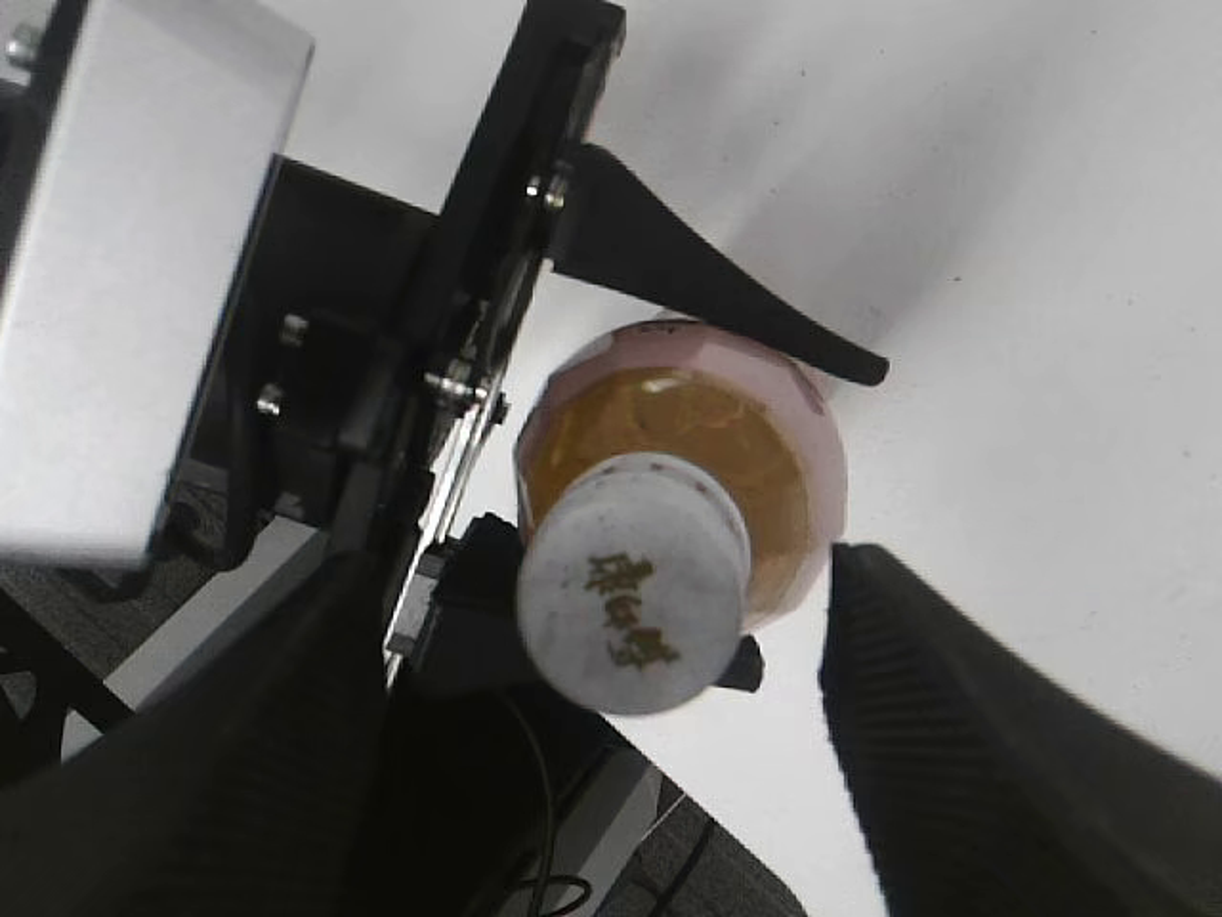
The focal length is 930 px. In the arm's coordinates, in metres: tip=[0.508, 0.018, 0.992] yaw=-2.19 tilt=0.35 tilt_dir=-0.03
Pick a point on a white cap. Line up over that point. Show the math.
White cap: pixel (634, 574)
Spot straight below the gripper: (611, 611)
Offset right in the image ≈ 0.004 m
Offset up in the image ≈ 0.005 m
Image right, in the arm's axes = (cos(yaw), sin(yaw)) = (cos(-2.19), sin(-2.19)) = (-0.580, -0.814)
Image up, in the arm's axes = (-sin(yaw), cos(yaw)) = (0.814, -0.580)
Move = offset right × image right + offset up × image up = 0.004 × (-0.580, -0.814) + 0.005 × (0.814, -0.580) = (0.002, -0.006) m
Goal = tip + move = (0.508, 0.018) + (0.002, -0.006) = (0.510, 0.012) m
Length of the move = √(0.002² + (-0.006)²) = 0.006 m
Lined up already (within 0.02 m)? 0.006 < 0.02, so yes
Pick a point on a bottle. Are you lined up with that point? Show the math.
Bottle: pixel (707, 558)
Spot straight below the gripper: (611, 611)
Offset right in the image ≈ 0.013 m
Offset up in the image ≈ 0.006 m
Image right, in the arm's axes = (cos(yaw), sin(yaw)) = (cos(-2.19), sin(-2.19)) = (-0.580, -0.814)
Image up, in the arm's axes = (-sin(yaw), cos(yaw)) = (0.814, -0.580)
Move = offset right × image right + offset up × image up = 0.013 × (-0.580, -0.814) + 0.006 × (0.814, -0.580) = (-0.003, -0.014) m
Goal = tip + move = (0.508, 0.018) + (-0.003, -0.014) = (0.505, 0.004) m
Length of the move = √((-0.003)² + (-0.014)²) = 0.014 m
Lined up (within 0.02 m)? 0.014 < 0.02, so yes
